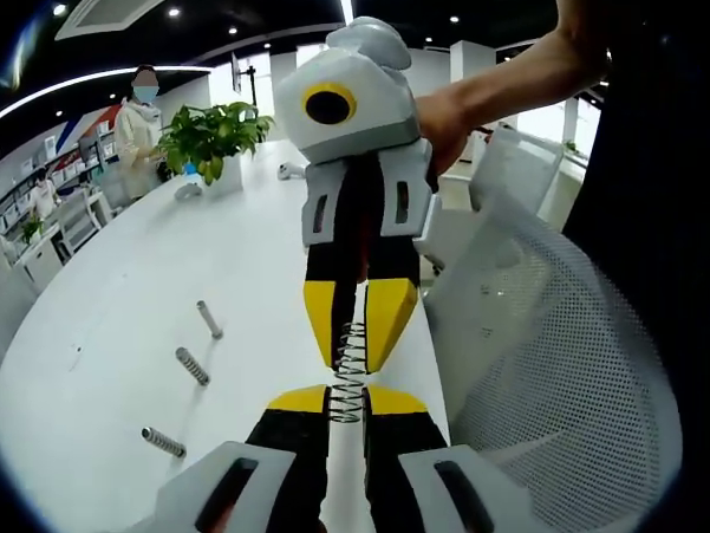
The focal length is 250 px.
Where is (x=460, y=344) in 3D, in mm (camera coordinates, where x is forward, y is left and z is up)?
(263, -123, -90)

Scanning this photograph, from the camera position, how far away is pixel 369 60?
9.1 centimetres

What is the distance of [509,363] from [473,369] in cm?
4.4

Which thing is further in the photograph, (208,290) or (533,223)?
(208,290)

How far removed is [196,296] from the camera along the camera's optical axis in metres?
0.343

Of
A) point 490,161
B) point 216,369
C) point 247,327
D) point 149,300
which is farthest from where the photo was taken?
point 490,161

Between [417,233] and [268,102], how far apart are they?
576.5cm

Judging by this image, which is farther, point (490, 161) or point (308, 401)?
point (490, 161)

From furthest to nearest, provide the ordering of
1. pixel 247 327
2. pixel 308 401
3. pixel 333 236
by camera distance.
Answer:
pixel 247 327 → pixel 333 236 → pixel 308 401

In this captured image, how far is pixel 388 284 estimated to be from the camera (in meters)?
0.118

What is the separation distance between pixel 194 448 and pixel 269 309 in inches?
8.25

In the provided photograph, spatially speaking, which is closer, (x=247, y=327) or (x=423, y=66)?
(x=247, y=327)

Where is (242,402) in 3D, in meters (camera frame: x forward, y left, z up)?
(0.213, 0.116, -0.141)

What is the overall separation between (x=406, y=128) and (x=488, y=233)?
0.181 m

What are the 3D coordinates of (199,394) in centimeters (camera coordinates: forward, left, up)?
(21.3, 17.4, -14.2)

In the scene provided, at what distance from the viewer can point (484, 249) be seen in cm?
25.4

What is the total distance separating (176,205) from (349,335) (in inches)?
35.78

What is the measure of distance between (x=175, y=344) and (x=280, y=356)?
0.160 metres

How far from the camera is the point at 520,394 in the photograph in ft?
0.620

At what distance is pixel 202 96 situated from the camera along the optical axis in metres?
3.869

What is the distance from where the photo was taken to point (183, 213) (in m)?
0.637

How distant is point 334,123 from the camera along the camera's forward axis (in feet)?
0.390

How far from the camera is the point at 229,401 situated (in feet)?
0.697
